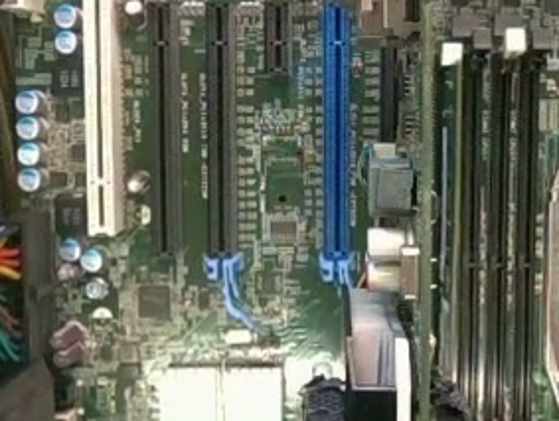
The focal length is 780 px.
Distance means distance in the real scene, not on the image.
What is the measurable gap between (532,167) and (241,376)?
5.10 inches

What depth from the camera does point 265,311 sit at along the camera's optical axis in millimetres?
289

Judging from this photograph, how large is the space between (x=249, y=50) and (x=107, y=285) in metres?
0.100

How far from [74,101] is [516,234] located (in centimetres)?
16.6

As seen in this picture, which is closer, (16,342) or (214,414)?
(16,342)

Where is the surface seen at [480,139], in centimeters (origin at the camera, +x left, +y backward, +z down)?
(-7.2, -27.4, -2.6)

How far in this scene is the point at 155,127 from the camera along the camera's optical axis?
0.925 feet

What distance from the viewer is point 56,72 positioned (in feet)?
0.922

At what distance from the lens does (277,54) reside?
0.880ft

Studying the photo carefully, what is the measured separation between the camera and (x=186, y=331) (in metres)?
0.292

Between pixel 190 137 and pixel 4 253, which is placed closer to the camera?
pixel 4 253

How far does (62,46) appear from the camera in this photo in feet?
0.899

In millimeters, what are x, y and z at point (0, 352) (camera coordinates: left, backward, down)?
(92, -268, 47)

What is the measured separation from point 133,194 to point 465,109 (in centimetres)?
12.2

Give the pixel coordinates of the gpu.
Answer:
[380,348]

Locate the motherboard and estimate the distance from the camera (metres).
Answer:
[243,180], 0.283 metres

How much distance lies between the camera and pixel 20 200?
0.942ft

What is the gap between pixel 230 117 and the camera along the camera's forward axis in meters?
0.278
